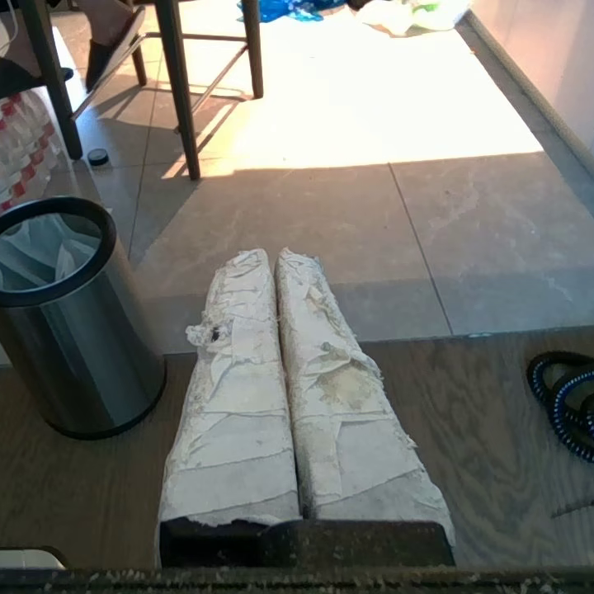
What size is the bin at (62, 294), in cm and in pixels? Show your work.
Real span ≈ 37.8 cm
Edges: (12, 209), (139, 421)
Span in pixels = √((139 - 12)² + (421 - 209)²) = 247 px
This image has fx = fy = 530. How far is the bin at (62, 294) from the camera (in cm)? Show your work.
Distance from the camera = focal length × real span / span in pixels = 530 × 37.8 / 247 = 81.1 cm
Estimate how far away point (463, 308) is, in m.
0.970
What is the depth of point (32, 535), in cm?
77.5
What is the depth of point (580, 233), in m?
1.068
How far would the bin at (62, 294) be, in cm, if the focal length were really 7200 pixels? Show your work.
Distance from the camera = focal length × real span / span in pixels = 7200 × 37.8 / 247 = 1101.9 cm
